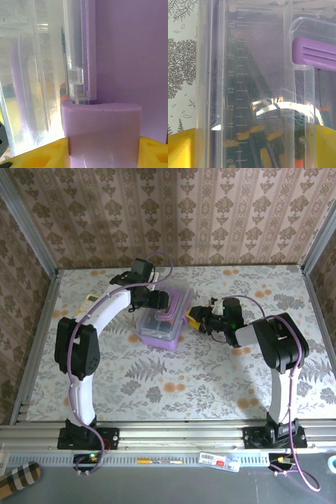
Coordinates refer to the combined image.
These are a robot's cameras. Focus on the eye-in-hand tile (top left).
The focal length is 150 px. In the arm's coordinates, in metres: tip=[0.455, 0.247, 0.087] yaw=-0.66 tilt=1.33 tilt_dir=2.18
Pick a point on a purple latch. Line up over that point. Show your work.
Purple latch: at (102, 134)
Spot straight below the gripper: (103, 144)
Gap right in the image ≈ 0.009 m
Gap up in the image ≈ 0.012 m
Image right, in the arm's axes = (cos(yaw), sin(yaw)) = (cos(-0.66), sin(-0.66)) = (0.790, -0.613)
Image up, in the arm's axes = (-sin(yaw), cos(yaw)) = (0.613, 0.790)
Move = gap right × image right + gap up × image up = 0.009 × (0.790, -0.613) + 0.012 × (0.613, 0.790) = (0.014, 0.004) m
Goal = tip + move = (0.455, 0.247) + (0.014, 0.004) = (0.469, 0.251) m
Distance to move = √(0.014² + 0.004²) = 0.015 m
Lined up already (within 0.02 m)? 0.015 < 0.02, so yes
